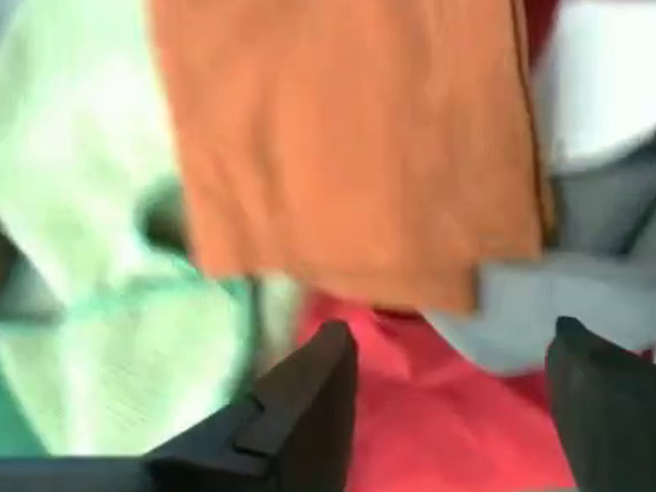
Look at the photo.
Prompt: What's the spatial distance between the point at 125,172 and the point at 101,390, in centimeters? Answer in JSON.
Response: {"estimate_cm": 8.9}

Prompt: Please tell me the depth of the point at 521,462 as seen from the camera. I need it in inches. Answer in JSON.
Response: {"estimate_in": 7.4}

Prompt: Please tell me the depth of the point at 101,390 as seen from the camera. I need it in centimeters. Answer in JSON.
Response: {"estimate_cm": 22.9}

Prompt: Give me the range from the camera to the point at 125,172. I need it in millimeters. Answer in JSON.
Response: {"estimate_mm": 246}

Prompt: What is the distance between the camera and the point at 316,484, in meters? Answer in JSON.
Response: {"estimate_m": 0.075}

